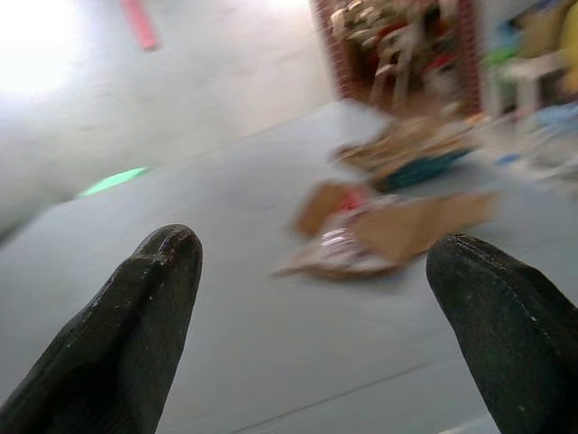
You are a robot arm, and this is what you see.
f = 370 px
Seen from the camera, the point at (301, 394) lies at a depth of 21.7 cm.
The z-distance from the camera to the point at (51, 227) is 77.3 cm.
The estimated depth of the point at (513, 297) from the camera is 7.0 cm.
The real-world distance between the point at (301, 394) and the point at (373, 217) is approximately 17.6 cm.
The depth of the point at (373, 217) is 34.0 cm.
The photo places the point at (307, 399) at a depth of 21.3 cm.
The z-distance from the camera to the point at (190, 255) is 9.1 cm.
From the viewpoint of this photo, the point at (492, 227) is 29.5 cm away.
